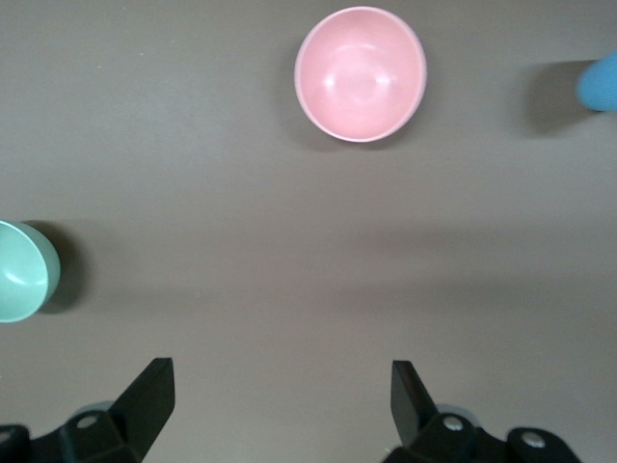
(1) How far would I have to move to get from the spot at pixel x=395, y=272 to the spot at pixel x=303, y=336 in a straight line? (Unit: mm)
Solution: Around 153 mm.
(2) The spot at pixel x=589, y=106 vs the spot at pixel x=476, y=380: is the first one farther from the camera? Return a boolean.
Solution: false
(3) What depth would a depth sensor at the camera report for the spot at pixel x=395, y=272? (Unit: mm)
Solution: I'd say 488 mm.
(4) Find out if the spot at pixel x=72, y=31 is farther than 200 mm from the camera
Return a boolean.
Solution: true
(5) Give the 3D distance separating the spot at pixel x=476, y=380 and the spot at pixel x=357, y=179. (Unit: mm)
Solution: About 323 mm, straight-line.
